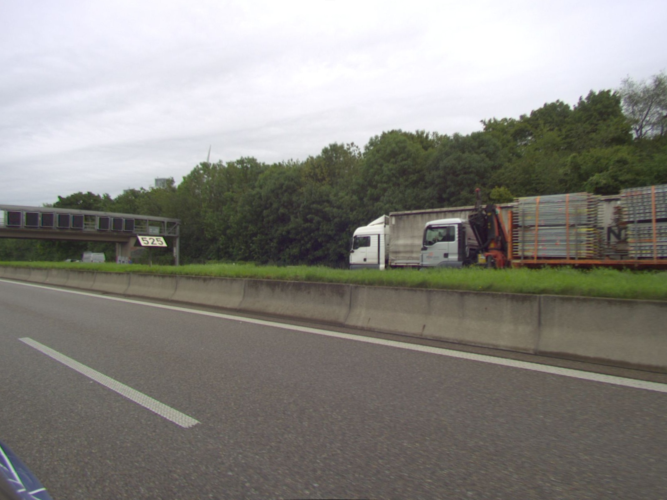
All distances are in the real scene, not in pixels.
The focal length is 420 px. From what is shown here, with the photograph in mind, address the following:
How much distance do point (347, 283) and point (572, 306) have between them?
13.6 ft

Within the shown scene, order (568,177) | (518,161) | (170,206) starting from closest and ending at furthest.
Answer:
1. (568,177)
2. (518,161)
3. (170,206)

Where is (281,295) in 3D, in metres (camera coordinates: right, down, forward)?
(-1.21, 1.01, 9.58)

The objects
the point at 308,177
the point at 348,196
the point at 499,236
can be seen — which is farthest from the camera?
the point at 308,177

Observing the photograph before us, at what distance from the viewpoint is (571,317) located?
5634 millimetres

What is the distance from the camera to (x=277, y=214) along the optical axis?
56176 mm

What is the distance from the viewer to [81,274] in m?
18.6

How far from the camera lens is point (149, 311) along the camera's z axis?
11.3 meters

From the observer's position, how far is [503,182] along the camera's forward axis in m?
37.2

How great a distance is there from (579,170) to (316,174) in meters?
36.6

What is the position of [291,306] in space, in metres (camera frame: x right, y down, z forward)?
(-0.95, 1.23, 9.29)

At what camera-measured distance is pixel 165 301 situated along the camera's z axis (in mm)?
12770

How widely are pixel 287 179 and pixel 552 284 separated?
5017 cm

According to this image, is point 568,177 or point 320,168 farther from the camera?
point 320,168

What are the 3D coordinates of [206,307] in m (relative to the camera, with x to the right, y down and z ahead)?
(-3.48, 1.52, 11.35)

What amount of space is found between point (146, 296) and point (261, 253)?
45.1 m

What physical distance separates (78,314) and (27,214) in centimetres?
5497

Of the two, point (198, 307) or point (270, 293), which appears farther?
point (198, 307)

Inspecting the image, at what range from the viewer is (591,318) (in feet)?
18.0

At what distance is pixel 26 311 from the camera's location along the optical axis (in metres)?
11.8

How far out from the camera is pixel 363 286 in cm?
806

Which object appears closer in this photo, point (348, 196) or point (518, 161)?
point (518, 161)

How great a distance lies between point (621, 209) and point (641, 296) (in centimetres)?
832
